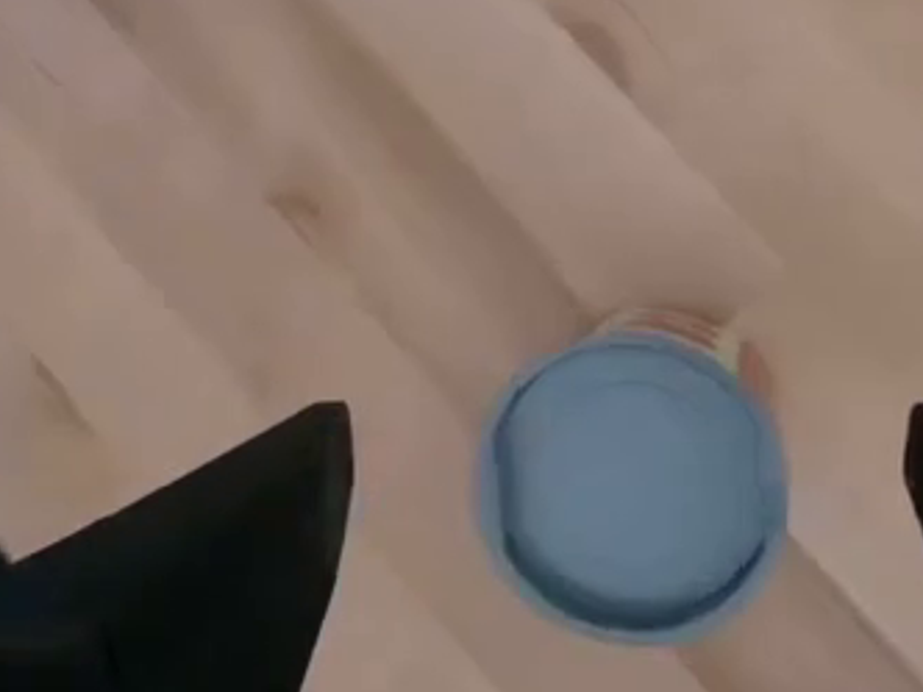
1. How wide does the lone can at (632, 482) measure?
Around 0.062 m
